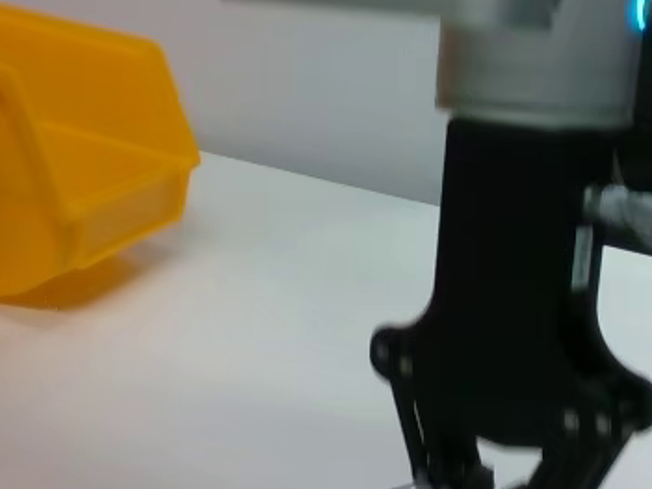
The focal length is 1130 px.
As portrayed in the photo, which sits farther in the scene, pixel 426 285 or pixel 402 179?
pixel 402 179

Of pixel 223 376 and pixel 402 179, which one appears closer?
pixel 223 376

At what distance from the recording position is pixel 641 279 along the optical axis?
0.773 metres

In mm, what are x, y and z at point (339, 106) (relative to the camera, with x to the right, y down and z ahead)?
(10, -110, 897)

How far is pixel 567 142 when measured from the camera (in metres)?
0.287

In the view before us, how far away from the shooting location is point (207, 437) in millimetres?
477

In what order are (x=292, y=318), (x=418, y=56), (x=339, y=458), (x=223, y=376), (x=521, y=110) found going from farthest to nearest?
(x=418, y=56) → (x=292, y=318) → (x=223, y=376) → (x=339, y=458) → (x=521, y=110)

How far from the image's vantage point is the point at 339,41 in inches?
34.67

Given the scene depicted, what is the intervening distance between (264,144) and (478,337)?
2.047ft

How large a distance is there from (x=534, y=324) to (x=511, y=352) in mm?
10

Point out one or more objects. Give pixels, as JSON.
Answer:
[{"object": "yellow trash can", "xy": [45, 144]}]

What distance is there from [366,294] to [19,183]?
0.709 feet

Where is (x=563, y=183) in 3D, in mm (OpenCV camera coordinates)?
(61, -16, 289)

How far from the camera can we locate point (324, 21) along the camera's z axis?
2.874ft

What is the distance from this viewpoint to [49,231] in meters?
0.535

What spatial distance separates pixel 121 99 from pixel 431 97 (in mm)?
317

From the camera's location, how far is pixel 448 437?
0.325m

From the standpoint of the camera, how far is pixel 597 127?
288 millimetres
